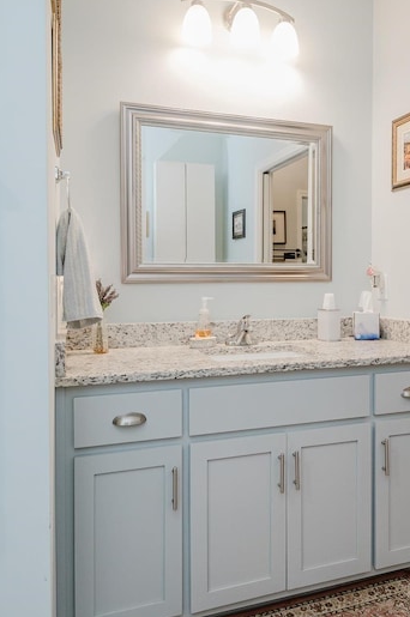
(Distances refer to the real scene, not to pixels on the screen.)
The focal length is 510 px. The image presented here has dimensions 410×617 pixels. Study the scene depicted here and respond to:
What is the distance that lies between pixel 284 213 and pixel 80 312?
1107 millimetres

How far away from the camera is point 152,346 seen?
214cm

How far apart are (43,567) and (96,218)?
51.5 inches

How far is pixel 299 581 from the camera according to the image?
5.83ft

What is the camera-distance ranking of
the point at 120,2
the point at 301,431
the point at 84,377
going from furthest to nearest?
the point at 120,2
the point at 301,431
the point at 84,377

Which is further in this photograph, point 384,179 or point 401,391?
point 384,179

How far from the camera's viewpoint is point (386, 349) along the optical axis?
201cm

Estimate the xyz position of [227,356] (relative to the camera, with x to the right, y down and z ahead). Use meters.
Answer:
(0.09, 0.19, 2.06)

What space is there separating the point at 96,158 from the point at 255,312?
37.3 inches

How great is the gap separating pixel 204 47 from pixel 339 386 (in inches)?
61.0

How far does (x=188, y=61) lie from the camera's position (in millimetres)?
2179

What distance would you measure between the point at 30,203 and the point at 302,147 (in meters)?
1.54

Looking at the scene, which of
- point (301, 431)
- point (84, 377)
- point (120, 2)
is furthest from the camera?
point (120, 2)

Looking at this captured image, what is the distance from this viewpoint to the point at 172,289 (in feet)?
7.19

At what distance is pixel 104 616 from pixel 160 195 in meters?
1.54

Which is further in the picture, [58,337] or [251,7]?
[251,7]

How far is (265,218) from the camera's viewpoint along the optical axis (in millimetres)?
2306

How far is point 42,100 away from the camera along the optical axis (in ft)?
3.87

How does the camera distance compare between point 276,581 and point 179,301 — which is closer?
point 276,581

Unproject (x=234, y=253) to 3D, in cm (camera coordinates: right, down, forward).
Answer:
(14, -25, 226)

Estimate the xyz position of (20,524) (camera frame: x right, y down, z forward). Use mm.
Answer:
(-421, 497, 1201)

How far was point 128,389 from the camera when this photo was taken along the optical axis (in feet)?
5.16

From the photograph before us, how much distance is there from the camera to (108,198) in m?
2.11
